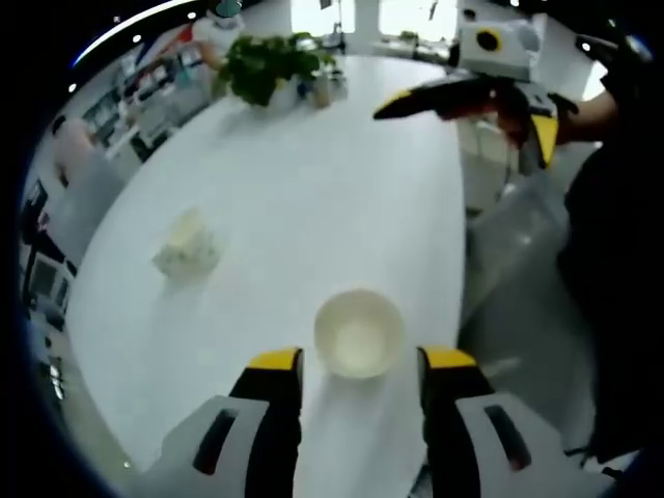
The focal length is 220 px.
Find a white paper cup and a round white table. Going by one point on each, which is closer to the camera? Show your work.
White paper cup: pixel (358, 332), depth ≈ 16.5 cm
Round white table: pixel (311, 187), depth ≈ 39.0 cm
Compare the depths: 16.5 < 39.0
Closer: white paper cup
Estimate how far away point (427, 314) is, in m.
0.269
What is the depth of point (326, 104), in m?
0.586
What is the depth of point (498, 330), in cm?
23.2
